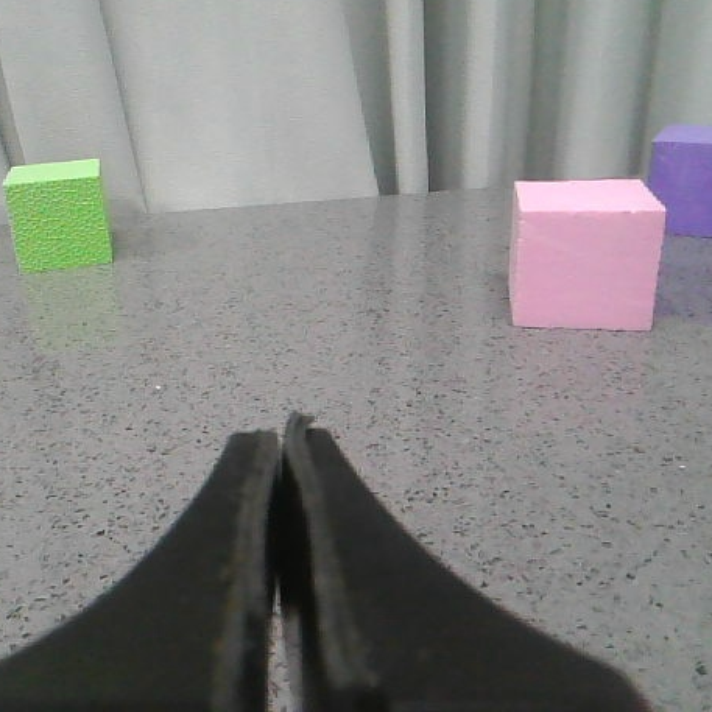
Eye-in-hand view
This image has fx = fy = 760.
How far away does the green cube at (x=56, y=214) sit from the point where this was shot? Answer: about 497 millimetres
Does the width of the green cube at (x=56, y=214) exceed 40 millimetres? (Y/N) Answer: Y
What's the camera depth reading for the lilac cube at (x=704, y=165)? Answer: about 469 millimetres
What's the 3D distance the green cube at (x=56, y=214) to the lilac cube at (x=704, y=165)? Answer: about 405 millimetres
